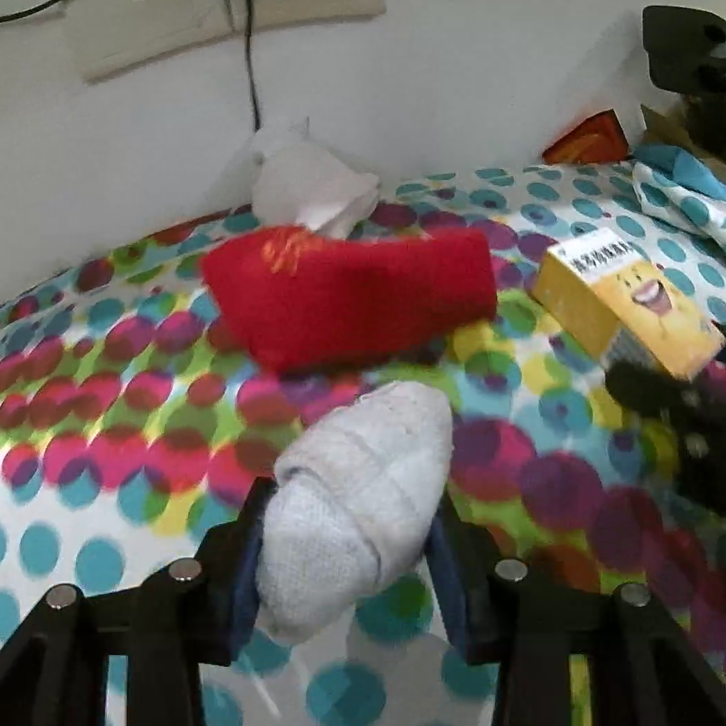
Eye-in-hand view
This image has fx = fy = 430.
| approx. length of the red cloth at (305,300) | 11cm |
